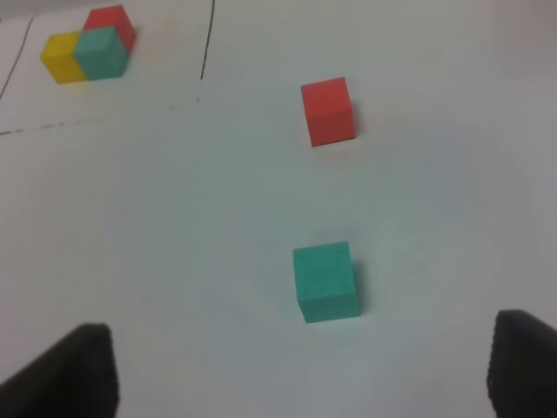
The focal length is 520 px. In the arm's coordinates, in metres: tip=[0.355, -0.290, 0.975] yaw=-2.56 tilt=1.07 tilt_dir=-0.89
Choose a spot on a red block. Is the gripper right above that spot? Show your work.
Red block: pixel (327, 106)
Spot straight below the gripper: below the image
Gap right in the image ≈ 0.009 m
Gap up in the image ≈ 0.299 m
Image right, in the arm's axes = (cos(yaw), sin(yaw)) = (cos(-2.56), sin(-2.56)) = (-0.836, -0.549)
Image up, in the arm's axes = (-sin(yaw), cos(yaw)) = (0.549, -0.836)
Move = gap right × image right + gap up × image up = 0.009 × (-0.836, -0.549) + 0.299 × (0.549, -0.836) = (0.157, -0.255) m
New position = tip + move = (0.355, -0.290) + (0.157, -0.255) = (0.512, -0.545) m
Length of the move = √(0.157² + (-0.255)²) = 0.299 m
Lined up (within 0.02 m)? 0.299 ≥ 0.02, so no
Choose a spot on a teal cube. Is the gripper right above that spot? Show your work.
Teal cube: pixel (325, 285)
Spot straight below the gripper: below the image
Gap right in the image ≈ -0.004 m
Gap up in the image ≈ 0.128 m
Image right, in the arm's axes = (cos(yaw), sin(yaw)) = (cos(-2.56), sin(-2.56)) = (-0.836, -0.549)
Image up, in the arm's axes = (-sin(yaw), cos(yaw)) = (0.549, -0.836)
Move = gap right × image right + gap up × image up = -0.004 × (-0.836, -0.549) + 0.128 × (0.549, -0.836) = (0.074, -0.105) m
New position = tip + move = (0.355, -0.290) + (0.074, -0.105) = (0.429, -0.395) m
Length of the move = √(0.074² + (-0.105)²) = 0.128 m
Lined up (within 0.02 m)? 0.128 ≥ 0.02, so no
